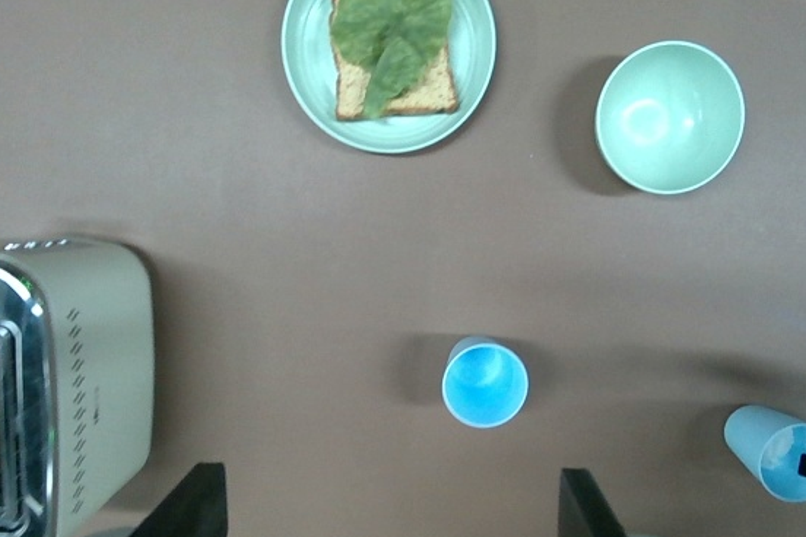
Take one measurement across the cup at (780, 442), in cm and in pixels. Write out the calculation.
Physical size: about 7.1 cm
Edge pixels: (763, 486), (791, 416)
Size in the image = sqrt((791 - 763)^2 + (486 - 416)^2) = 75 px
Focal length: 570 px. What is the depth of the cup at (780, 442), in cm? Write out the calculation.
Depth = focal length * physical size / size in the image = 570 * 7.1 / 75 = 54.0 cm
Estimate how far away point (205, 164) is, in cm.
56.0
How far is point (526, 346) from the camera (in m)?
0.590
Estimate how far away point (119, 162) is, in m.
0.559
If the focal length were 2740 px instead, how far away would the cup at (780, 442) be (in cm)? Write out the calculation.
Depth = focal length * physical size / size in the image = 2740 * 7.1 / 75 = 259.4 cm
